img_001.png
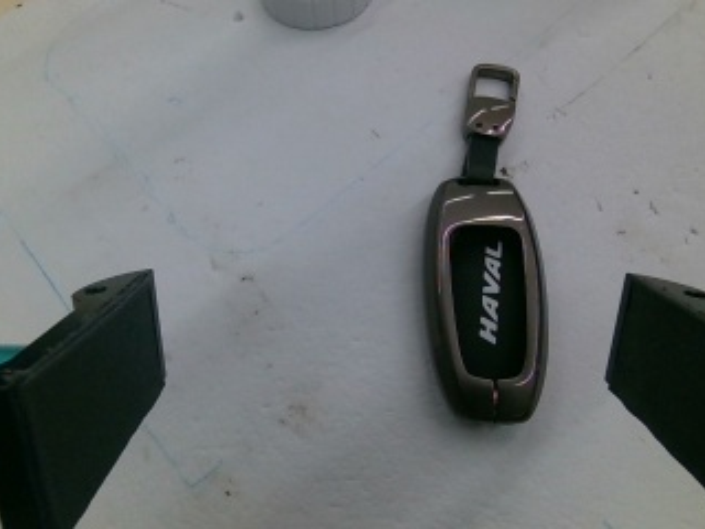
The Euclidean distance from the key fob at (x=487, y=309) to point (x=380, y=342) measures 4.0 cm.
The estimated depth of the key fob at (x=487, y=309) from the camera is 16.2 cm.
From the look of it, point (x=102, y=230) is 19.7 cm from the camera.
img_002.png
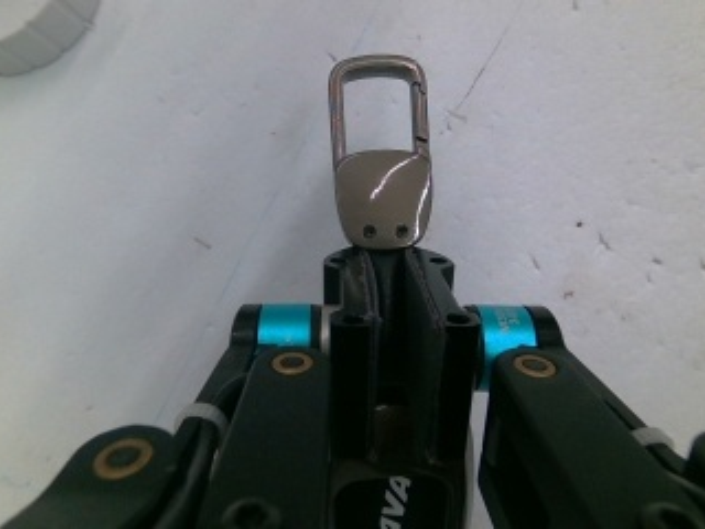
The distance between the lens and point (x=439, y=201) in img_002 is 13.9 cm.
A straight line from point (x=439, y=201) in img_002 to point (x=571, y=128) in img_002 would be 4.4 cm long.
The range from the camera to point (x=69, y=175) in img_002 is 13.7 cm.
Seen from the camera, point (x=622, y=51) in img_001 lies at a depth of 22.6 cm.
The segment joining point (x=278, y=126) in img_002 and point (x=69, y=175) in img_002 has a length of 6.3 cm.
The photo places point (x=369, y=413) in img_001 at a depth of 16.5 cm.
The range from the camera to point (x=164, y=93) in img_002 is 13.7 cm.
